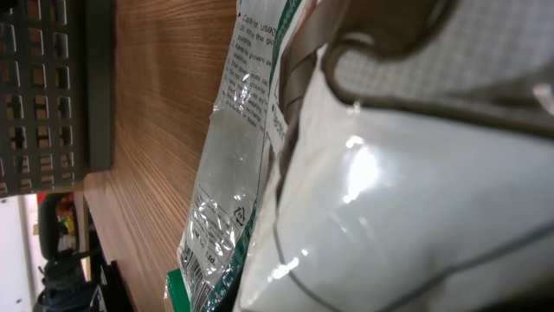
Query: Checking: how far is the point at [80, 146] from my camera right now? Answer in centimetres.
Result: ~36.7 centimetres
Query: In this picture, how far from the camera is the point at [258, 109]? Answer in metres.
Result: ~0.112 metres
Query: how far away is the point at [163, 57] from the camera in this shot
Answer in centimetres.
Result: ~21.2 centimetres
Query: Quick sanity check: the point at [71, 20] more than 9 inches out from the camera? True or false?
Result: True
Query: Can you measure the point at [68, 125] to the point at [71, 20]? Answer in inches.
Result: ~4.9 inches
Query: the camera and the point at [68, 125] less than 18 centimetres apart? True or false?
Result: False
